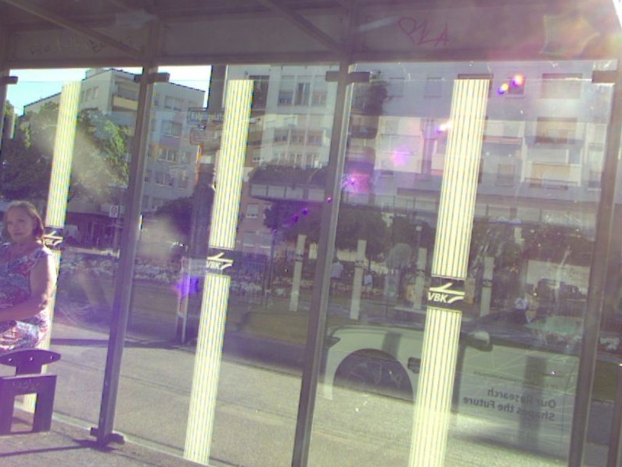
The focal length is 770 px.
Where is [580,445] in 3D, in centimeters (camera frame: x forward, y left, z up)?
(817, -276, -210)

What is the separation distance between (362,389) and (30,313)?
6.04 metres

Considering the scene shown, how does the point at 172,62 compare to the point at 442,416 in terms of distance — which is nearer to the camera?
the point at 172,62

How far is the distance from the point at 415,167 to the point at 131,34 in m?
51.3

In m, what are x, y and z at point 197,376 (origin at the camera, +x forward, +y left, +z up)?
(8.53, 1.28, -1.54)

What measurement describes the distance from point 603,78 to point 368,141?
53129 mm

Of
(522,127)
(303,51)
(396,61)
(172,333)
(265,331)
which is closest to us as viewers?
(396,61)

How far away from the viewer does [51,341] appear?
15.7 feet

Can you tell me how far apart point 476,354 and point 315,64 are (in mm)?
11188

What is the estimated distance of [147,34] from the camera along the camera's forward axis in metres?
4.52

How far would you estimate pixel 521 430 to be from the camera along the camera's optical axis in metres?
8.79

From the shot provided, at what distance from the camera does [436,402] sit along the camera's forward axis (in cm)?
957

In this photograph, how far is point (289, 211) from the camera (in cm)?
3605

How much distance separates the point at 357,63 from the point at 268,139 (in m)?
56.2

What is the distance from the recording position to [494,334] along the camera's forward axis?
19062 mm

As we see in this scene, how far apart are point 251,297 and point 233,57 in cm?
1805

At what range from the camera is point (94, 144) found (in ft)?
235

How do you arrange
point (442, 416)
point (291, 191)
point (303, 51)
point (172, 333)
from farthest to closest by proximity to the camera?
point (291, 191), point (172, 333), point (442, 416), point (303, 51)

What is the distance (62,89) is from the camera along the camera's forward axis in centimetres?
489

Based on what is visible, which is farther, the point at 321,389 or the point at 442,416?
the point at 321,389

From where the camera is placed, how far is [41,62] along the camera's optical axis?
5.07 metres

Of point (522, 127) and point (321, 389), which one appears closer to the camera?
point (321, 389)

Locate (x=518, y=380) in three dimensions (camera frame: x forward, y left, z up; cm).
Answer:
(1222, -318, -219)
